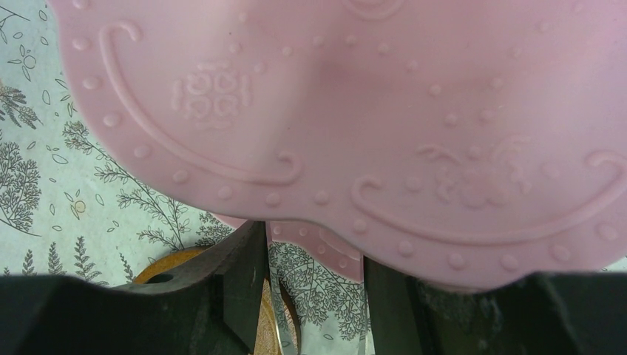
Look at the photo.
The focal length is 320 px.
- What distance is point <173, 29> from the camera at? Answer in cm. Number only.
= 6.9
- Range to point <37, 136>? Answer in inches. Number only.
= 7.8
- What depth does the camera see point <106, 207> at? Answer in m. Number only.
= 0.195
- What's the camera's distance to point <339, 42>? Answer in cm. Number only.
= 6.6
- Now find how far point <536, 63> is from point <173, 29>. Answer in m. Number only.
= 0.075
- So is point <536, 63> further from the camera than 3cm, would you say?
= yes
